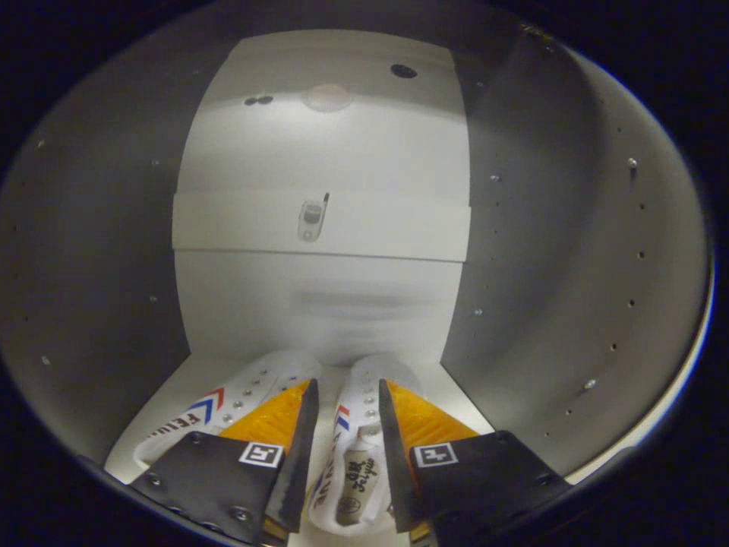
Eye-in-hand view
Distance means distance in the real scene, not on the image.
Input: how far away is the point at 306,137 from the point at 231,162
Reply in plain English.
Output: approx 8.7 centimeters
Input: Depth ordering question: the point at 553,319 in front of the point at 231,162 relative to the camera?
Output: Yes.
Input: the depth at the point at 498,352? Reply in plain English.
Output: That's 19.9 centimeters.
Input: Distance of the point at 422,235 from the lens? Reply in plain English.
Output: Maybe 26.4 centimeters.
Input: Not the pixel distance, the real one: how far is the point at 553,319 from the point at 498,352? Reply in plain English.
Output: Best guess: 7.6 centimeters.
